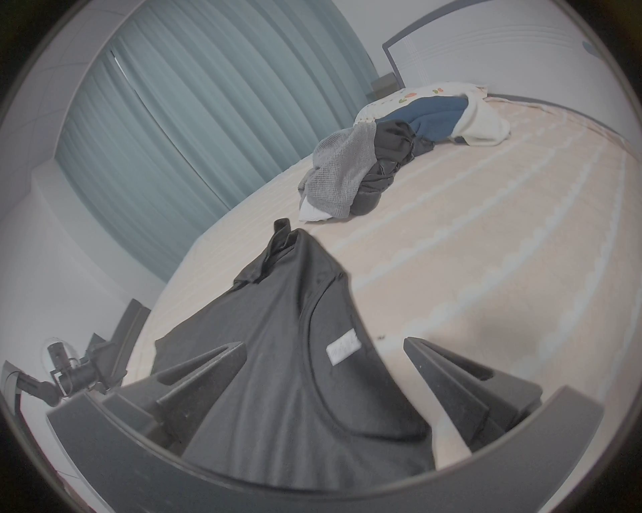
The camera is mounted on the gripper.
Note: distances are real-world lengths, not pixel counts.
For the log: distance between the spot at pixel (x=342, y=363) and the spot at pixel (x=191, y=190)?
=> 186.6cm
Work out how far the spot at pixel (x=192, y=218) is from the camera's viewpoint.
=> 150.8cm
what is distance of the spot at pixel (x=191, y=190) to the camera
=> 134.2cm
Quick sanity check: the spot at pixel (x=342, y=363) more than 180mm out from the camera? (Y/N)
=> N
